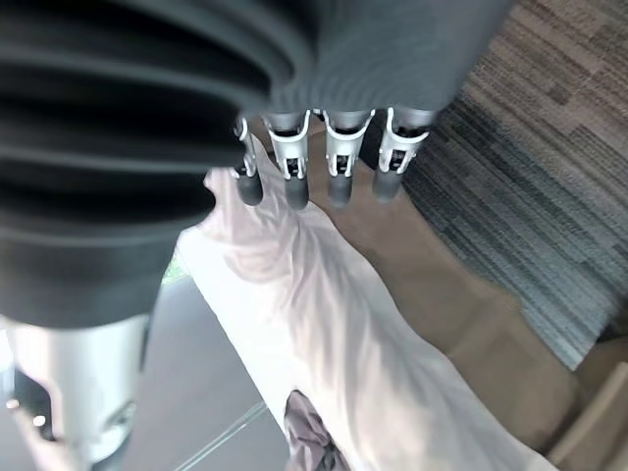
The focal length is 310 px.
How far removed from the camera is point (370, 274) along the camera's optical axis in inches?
20.93

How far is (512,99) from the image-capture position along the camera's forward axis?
2.112ft

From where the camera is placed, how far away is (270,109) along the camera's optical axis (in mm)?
81

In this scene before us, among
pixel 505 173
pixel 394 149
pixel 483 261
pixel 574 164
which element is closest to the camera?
pixel 394 149

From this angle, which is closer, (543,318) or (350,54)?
(350,54)

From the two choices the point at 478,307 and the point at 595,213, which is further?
the point at 595,213

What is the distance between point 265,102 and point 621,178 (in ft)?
2.56

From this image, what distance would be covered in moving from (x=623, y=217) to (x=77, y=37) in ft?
2.76

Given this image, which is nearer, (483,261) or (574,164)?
(574,164)

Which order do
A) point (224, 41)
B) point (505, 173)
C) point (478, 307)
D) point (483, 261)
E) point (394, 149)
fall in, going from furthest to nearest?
point (483, 261), point (505, 173), point (478, 307), point (394, 149), point (224, 41)

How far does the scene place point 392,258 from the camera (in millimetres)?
570

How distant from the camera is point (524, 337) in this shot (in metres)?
0.52

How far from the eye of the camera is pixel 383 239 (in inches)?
23.22

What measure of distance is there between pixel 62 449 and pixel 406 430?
1.347 ft

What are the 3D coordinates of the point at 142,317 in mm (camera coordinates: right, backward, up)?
(-37, -73, -16)

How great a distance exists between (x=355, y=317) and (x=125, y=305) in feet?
1.41

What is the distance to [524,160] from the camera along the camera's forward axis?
675 millimetres

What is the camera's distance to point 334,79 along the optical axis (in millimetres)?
74

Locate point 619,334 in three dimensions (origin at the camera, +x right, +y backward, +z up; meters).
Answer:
(0.698, -0.666, -0.182)

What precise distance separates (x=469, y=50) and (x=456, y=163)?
83.7cm

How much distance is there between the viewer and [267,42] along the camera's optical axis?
0.05m

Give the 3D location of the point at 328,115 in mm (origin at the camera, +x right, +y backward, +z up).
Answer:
(11, -114, 50)

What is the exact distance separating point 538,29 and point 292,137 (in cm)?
71.5
